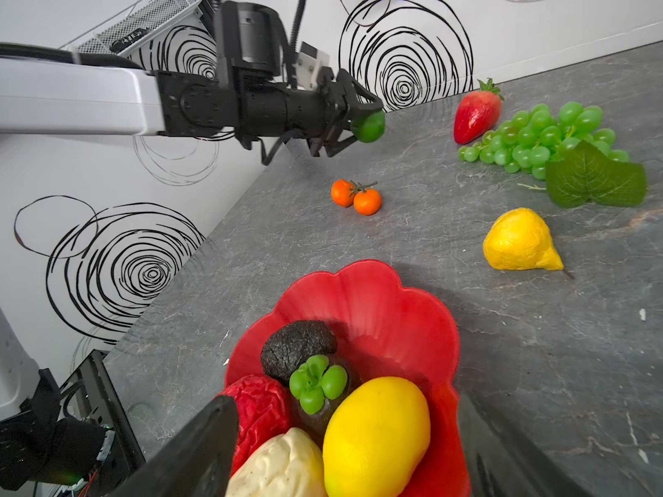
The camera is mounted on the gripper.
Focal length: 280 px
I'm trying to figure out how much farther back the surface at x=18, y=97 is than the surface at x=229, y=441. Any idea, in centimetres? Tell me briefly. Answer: The gap is 15.9 cm.
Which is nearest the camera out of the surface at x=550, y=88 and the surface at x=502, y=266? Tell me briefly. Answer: The surface at x=502, y=266 is in front.
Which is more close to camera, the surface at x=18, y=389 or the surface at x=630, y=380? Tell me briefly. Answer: Closer: the surface at x=630, y=380
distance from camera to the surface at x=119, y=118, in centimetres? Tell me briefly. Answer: Depth: 28.2 cm.
